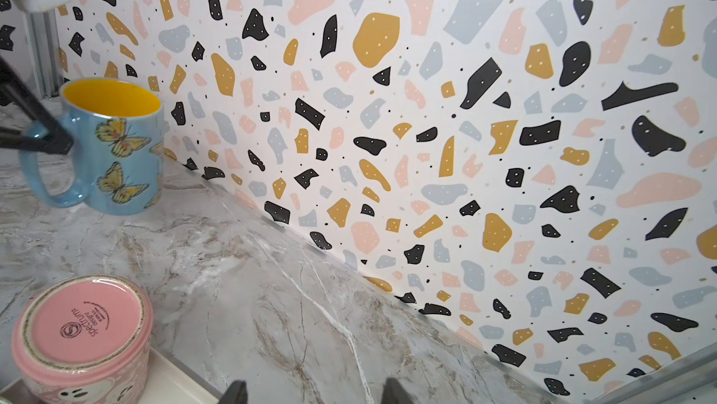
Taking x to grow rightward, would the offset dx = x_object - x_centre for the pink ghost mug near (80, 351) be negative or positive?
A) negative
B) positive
A
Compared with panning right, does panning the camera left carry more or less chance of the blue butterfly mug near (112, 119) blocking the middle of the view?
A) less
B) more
B
